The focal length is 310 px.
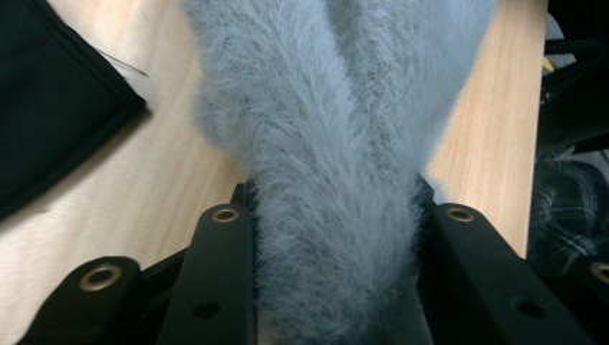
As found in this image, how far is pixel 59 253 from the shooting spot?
4.48 inches

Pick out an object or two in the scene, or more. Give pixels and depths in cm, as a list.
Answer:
- grey fleece (338, 144): 7.8 cm

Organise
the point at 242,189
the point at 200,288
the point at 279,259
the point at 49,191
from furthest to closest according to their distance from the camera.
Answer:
1. the point at 49,191
2. the point at 242,189
3. the point at 279,259
4. the point at 200,288

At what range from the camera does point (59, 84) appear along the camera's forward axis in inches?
4.45

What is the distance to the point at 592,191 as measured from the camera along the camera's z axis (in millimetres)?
290

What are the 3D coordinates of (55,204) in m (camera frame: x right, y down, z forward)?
(-0.094, 0.012, 0.116)

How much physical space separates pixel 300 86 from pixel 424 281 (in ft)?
0.192

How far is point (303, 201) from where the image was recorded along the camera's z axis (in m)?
0.077

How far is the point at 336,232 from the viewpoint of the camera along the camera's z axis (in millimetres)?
75

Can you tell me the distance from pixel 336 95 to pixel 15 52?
0.119 metres

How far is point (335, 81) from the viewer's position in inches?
3.15

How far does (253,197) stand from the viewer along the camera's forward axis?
3.31 inches

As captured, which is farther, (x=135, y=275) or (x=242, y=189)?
(x=242, y=189)

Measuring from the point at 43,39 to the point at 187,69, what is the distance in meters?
0.052

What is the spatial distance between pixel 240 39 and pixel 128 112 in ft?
0.223

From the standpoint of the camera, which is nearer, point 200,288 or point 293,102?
point 200,288

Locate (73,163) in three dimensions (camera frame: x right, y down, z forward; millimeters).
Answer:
(-82, -3, 109)

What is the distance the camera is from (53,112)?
0.111m
